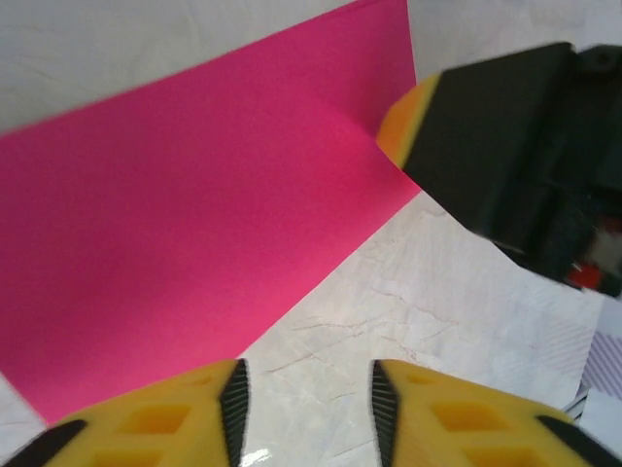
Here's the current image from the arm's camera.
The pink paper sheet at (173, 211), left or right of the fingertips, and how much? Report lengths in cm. 4 cm left
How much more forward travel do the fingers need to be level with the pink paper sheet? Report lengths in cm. 5 cm
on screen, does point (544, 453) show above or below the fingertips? below
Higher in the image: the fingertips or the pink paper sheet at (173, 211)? the pink paper sheet at (173, 211)
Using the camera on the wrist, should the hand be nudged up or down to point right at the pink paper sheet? up
